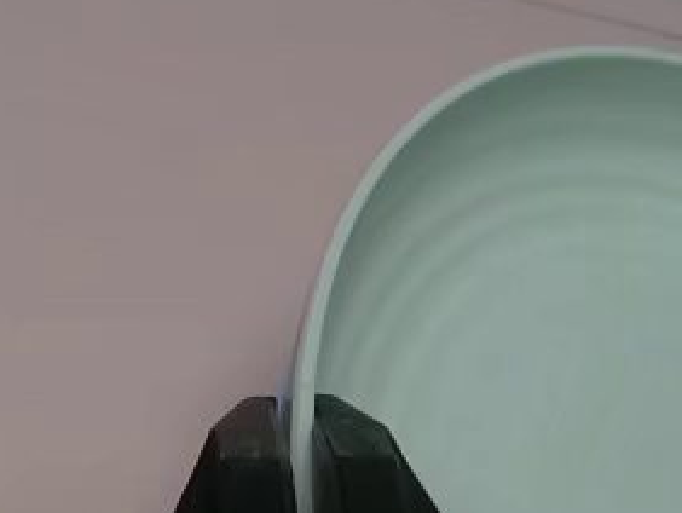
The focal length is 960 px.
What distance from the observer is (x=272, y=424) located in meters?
0.109

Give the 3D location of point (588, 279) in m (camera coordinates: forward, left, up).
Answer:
(0.185, -0.045, -0.004)

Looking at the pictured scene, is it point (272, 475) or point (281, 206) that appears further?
point (281, 206)

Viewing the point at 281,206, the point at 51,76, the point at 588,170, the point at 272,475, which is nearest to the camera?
the point at 272,475

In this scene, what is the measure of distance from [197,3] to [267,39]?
37 millimetres

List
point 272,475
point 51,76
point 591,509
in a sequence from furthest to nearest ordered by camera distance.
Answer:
point 51,76
point 591,509
point 272,475

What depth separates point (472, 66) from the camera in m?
0.391

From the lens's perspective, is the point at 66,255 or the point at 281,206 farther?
the point at 281,206

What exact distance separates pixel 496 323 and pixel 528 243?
1.7cm

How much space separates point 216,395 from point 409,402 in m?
0.104

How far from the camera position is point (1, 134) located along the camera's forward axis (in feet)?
1.033

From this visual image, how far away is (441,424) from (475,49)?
0.265 metres

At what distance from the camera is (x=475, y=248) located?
0.176m

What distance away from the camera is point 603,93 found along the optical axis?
0.618ft

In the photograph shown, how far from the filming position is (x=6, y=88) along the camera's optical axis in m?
0.333

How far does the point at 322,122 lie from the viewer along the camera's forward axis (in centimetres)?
34.9

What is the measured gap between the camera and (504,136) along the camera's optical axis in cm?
18.0

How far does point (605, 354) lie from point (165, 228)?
0.156 m

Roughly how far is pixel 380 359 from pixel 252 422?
5.2cm

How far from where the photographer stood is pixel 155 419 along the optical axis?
24.4 centimetres

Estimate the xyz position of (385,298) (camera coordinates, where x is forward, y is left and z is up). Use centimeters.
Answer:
(16.2, -0.7, -0.7)

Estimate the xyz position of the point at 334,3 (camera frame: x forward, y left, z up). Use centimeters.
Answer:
(41.0, 0.4, 10.6)
